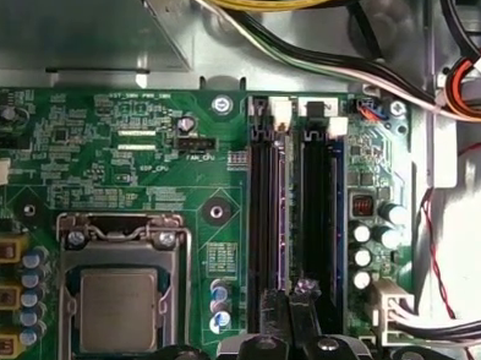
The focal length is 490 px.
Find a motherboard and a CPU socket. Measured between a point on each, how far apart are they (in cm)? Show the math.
Motherboard: at (61, 233), depth ~ 19.3 cm
CPU socket: at (125, 296), depth ~ 19.0 cm
Offset in the image plane ~ 3.6 cm
Depth offset = 19.3 - 19.0 = 0.3 cm
Straight-line distance = sqrt(offset in the image plane**2 + depth offset**2) = sqrt(3.6**2 + 0.3**2) = 3.6 cm
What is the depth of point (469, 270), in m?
0.215
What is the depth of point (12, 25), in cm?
12.8
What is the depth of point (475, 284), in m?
0.215
